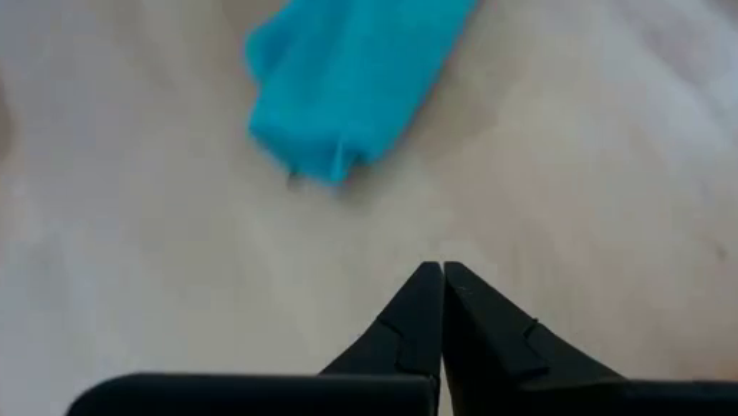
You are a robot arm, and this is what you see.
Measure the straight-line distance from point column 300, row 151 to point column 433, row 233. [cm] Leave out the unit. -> 7.7
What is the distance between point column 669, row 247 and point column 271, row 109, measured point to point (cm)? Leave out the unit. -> 20.2
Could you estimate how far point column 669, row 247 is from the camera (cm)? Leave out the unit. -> 20.4
